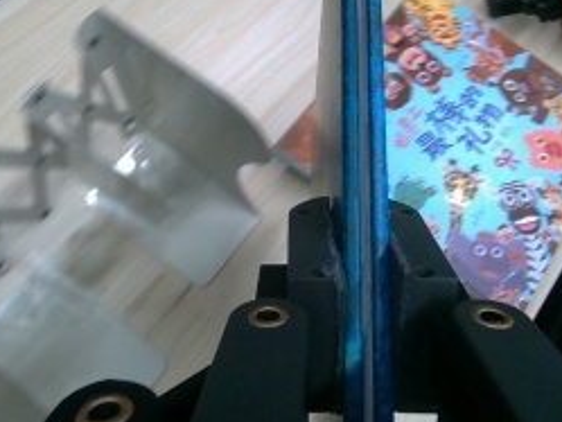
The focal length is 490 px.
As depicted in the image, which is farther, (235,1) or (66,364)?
(235,1)

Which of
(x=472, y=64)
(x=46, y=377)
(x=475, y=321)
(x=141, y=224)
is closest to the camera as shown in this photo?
(x=475, y=321)

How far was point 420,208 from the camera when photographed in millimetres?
429

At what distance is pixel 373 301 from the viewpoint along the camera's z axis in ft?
0.266

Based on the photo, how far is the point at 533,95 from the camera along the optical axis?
1.585 feet

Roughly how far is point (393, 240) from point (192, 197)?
37.8cm

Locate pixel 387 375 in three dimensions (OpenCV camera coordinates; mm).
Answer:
(17, 26, 77)

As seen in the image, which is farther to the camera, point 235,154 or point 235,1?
point 235,1

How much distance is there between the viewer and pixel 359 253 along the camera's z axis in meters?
0.083

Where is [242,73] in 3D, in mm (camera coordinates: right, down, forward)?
(-38, -140, 497)

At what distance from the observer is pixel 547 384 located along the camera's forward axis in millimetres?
57

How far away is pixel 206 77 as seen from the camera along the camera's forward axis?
19.37 inches

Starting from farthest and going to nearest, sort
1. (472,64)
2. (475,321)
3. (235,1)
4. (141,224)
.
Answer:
(235,1), (472,64), (141,224), (475,321)

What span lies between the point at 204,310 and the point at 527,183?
1.041 feet

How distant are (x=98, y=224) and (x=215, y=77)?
183mm

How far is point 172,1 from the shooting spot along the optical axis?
0.518 m

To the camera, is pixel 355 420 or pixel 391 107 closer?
pixel 355 420

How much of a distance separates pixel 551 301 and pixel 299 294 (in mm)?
596

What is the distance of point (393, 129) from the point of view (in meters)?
0.453

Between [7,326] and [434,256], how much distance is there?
0.414 metres

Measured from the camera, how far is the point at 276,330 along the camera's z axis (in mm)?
70

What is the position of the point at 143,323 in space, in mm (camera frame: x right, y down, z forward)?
(-114, 94, 414)

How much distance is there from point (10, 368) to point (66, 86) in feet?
0.842
